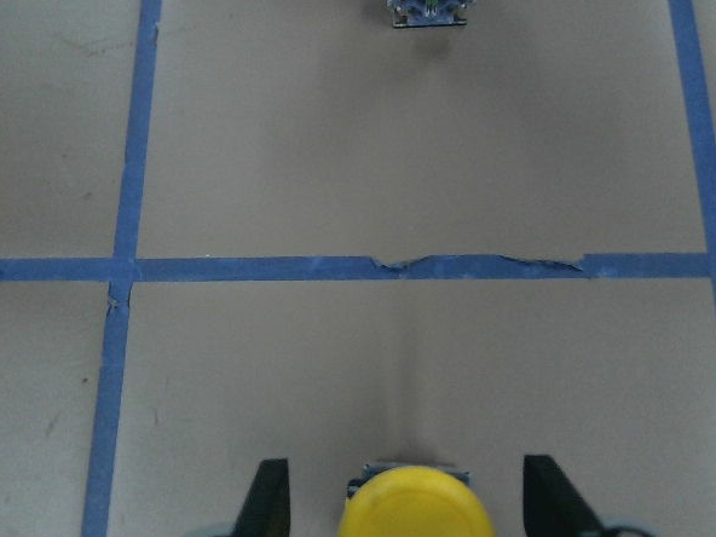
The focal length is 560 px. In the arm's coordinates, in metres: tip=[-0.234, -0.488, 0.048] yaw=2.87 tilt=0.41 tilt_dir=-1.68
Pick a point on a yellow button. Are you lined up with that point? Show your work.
Yellow button: pixel (415, 520)
Going straight down, the gripper lands at: (404, 484)
Error right in the image ≈ 0.003 m
Error up in the image ≈ -0.006 m
Image right, in the arm's axes = (cos(yaw), sin(yaw)) = (cos(2.87), sin(2.87)) = (-0.963, 0.268)
Image up, in the arm's axes = (-sin(yaw), cos(yaw)) = (-0.268, -0.963)
Move = error right * image right + error up * image up = 0.003 * (-0.963, 0.268) + (-0.006) * (-0.268, -0.963) = (-0.001, 0.007) m
Target = tip + move = (-0.234, -0.488) + (-0.001, 0.007) = (-0.235, -0.481) m
Distance to move = sqrt((-0.001)^2 + 0.007^2) = 0.007 m
Lined up (within 0.02 m)? 0.007 < 0.02, so yes
